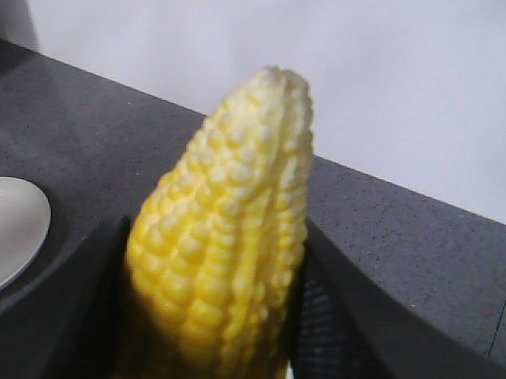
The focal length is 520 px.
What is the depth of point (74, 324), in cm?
7.3
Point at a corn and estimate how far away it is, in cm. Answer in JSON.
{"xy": [214, 250], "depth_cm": 9.4}
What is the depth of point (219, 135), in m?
0.096
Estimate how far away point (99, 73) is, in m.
0.976
